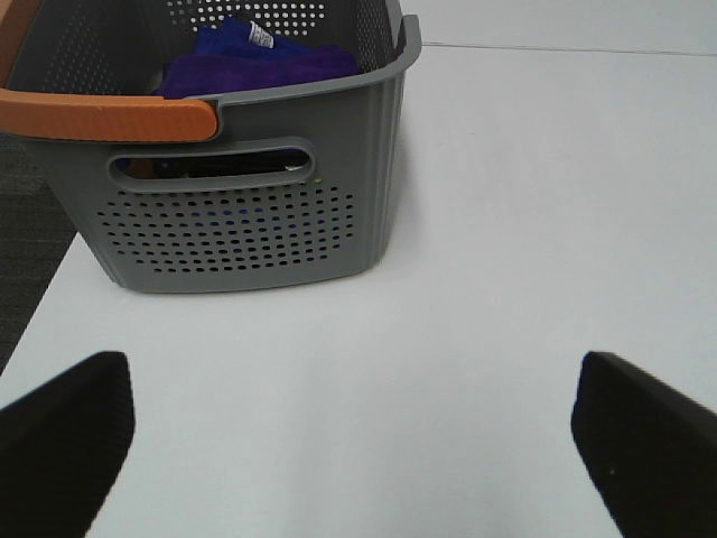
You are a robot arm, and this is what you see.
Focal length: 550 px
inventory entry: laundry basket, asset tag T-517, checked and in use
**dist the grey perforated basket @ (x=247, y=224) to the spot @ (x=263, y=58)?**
23.3 cm.

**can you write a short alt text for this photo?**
laundry basket on a white table

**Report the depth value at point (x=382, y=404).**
38.1 cm.

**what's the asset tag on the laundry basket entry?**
the asset tag is T-517.

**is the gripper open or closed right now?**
open, fingers wide apart

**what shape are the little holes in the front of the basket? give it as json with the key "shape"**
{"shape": "round"}

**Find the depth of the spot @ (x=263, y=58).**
53.7 cm.

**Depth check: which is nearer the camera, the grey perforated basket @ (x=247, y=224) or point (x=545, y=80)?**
The grey perforated basket @ (x=247, y=224).

